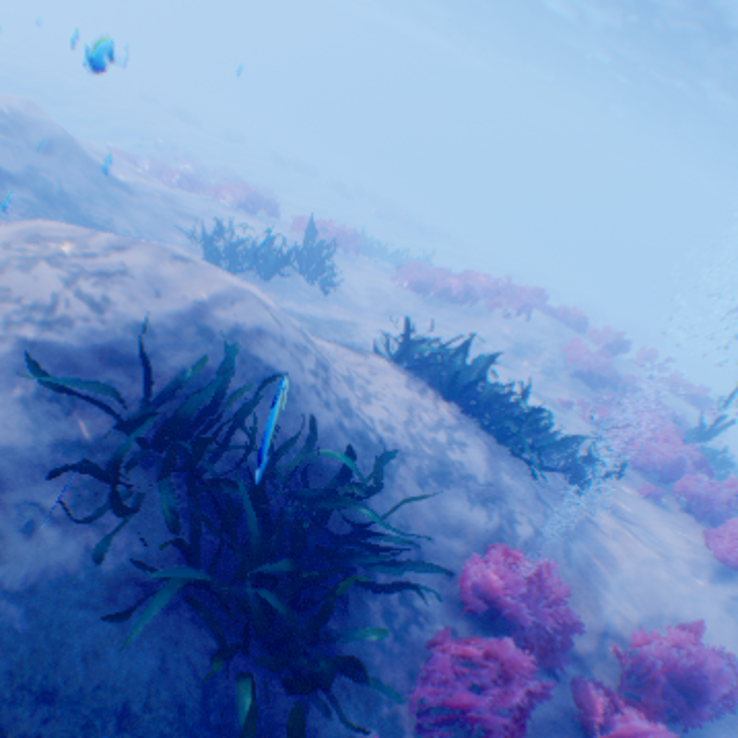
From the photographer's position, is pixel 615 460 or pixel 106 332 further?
pixel 615 460

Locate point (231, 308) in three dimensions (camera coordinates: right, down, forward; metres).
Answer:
(-1.33, -0.54, 6.39)

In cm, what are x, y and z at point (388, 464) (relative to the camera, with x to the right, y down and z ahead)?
(19, 104, 691)

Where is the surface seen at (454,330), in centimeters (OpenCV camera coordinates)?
(216, -85, 1805)

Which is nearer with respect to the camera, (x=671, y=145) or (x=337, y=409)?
(x=337, y=409)

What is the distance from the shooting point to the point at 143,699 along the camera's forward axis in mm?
3688

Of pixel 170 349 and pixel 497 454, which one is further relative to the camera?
pixel 497 454

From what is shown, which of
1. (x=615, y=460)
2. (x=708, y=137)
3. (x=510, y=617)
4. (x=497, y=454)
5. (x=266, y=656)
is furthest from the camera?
(x=708, y=137)

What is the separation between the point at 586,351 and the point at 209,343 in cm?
1431

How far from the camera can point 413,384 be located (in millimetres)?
9101

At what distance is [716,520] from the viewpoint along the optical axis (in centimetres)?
1178

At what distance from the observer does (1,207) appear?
11277mm

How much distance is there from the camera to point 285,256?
1435 centimetres

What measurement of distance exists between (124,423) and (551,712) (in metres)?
4.71

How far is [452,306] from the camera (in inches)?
787

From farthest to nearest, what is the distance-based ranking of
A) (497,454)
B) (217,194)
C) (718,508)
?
(217,194)
(718,508)
(497,454)

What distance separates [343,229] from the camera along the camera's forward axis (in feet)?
74.0

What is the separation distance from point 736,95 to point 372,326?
30.6m

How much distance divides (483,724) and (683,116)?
5024 cm

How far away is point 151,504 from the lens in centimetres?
459

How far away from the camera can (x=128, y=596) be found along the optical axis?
407 centimetres

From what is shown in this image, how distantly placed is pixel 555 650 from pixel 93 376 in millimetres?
5050

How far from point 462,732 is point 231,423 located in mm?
3100
